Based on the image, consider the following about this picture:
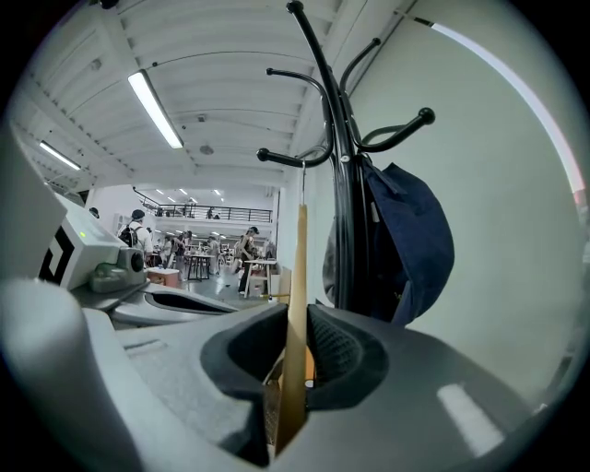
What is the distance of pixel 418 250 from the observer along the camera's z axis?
3.89 inches

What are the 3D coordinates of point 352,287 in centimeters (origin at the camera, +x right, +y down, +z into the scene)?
(6.4, 5.8, 14.6)

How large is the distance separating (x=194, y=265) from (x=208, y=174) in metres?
2.49

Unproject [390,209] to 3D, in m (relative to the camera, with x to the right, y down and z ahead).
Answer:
(0.096, -0.026, 0.124)

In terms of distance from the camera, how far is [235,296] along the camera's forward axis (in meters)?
2.74

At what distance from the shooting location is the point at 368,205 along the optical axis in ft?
0.49

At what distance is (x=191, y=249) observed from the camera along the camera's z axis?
3312 millimetres

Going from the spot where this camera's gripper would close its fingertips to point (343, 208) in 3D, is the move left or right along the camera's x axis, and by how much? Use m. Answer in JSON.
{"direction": "right", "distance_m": 0.066}

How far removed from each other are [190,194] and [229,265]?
2.23 metres

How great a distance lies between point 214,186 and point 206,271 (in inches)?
94.62

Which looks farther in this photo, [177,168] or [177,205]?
[177,205]

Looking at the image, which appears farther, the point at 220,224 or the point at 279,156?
the point at 220,224

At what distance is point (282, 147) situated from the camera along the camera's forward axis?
210.0cm

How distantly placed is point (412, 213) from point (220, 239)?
401.4 cm

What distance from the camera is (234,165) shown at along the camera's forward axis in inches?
99.25

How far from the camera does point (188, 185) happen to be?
253.0 cm

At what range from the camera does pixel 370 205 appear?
150 millimetres

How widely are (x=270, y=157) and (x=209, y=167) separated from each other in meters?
3.16

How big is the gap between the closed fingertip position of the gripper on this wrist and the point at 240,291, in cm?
338.6

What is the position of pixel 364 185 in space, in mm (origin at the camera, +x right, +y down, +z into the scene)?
(85, -62, 156)

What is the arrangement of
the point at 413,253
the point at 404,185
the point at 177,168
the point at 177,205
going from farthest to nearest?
the point at 177,205 > the point at 177,168 > the point at 404,185 > the point at 413,253

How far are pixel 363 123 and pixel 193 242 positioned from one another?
4.35 metres

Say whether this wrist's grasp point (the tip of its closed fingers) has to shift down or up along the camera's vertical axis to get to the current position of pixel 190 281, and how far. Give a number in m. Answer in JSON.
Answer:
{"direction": "down", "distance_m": 1.207}

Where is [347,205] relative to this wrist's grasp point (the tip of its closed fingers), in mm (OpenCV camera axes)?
(69, -91, 56)

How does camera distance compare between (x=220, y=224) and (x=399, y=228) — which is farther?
(x=220, y=224)

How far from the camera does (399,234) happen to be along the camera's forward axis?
111mm

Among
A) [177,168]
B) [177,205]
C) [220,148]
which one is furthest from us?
[177,205]
